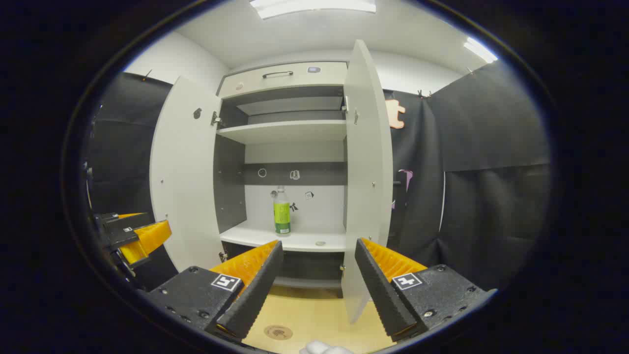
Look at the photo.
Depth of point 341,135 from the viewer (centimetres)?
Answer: Its depth is about 60.4 cm.
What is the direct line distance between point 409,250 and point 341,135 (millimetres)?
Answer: About 1085 mm, straight-line.
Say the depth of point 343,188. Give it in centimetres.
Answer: Close to 71.8 cm.
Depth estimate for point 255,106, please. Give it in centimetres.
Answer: Estimated at 59.7 cm.
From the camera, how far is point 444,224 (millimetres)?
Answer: 843 mm from the camera.
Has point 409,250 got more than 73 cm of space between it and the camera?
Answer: yes
